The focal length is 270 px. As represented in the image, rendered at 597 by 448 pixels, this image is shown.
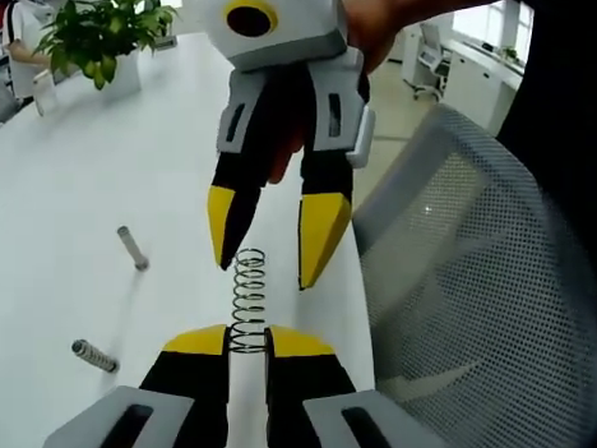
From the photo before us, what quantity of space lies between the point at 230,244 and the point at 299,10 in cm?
13.3

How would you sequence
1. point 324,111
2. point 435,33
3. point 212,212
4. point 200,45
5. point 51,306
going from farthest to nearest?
point 435,33
point 200,45
point 51,306
point 212,212
point 324,111

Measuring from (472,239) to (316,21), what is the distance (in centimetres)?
21.3

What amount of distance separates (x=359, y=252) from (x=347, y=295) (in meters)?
0.09

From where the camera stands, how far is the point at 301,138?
0.18m

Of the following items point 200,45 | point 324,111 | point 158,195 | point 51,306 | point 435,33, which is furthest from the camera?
point 435,33

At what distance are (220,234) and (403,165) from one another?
20.1cm

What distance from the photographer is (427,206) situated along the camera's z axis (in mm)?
251

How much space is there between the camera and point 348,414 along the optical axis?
0.06 metres

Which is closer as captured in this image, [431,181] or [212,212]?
[212,212]

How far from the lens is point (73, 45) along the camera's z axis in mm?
350

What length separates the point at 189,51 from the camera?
2.999 feet

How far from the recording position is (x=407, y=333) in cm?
24.2

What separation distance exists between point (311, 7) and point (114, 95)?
0.71 meters

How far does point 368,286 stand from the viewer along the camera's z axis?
0.30 m

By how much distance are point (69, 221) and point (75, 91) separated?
0.81 meters

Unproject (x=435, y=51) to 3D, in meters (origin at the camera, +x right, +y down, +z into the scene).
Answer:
(1.546, -1.731, 2.160)

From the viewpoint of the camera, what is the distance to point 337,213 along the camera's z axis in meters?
0.13

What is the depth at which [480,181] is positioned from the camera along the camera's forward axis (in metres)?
0.20

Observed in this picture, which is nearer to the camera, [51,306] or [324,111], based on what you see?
[324,111]

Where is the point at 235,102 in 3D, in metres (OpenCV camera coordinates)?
(-0.039, -0.078, 0.157)

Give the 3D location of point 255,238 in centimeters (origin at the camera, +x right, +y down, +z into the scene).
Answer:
(-4.6, 1.5, 28.8)

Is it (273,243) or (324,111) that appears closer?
(324,111)
